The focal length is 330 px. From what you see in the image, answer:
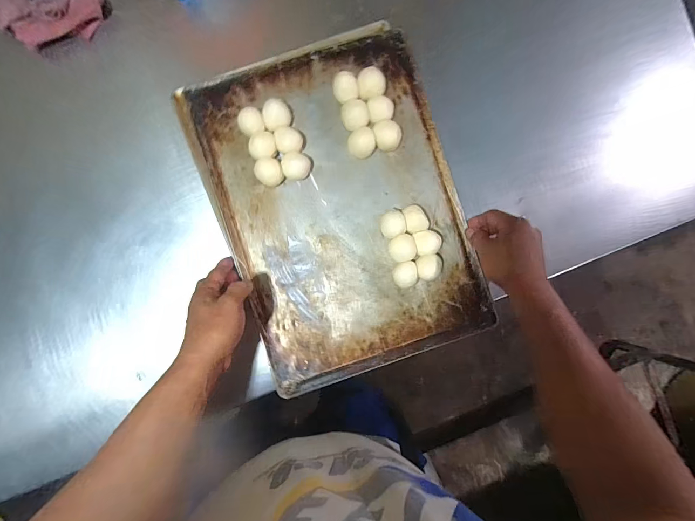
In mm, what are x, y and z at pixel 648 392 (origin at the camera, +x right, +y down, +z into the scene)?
(1144, 503, 1270)

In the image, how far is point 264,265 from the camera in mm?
468

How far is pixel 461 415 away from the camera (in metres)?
1.251

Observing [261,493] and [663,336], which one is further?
[663,336]

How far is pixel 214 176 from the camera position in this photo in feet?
1.512

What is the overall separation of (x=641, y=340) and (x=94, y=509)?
5.675 ft

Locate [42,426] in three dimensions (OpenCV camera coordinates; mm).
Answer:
(-415, 226, 456)

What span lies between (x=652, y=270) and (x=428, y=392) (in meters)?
0.998

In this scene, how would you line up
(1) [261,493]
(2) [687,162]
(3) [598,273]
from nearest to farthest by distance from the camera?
(1) [261,493]
(2) [687,162]
(3) [598,273]

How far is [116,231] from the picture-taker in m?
0.460

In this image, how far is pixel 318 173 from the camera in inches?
18.69

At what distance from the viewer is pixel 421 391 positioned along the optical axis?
125.9 centimetres

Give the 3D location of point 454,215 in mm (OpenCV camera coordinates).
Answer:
(155, -65, 483)

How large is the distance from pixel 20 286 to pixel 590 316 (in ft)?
5.567

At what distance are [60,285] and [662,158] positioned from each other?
98.8 cm

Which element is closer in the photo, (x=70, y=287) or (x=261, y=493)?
(x=261, y=493)

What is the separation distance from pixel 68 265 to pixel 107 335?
0.109m

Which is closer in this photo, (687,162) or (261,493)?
(261,493)

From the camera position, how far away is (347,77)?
1.475 feet

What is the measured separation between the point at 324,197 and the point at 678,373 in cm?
167.7

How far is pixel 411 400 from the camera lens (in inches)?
49.20

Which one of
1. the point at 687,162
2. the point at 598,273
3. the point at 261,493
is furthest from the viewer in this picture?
the point at 598,273

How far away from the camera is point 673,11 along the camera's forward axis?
20.28 inches
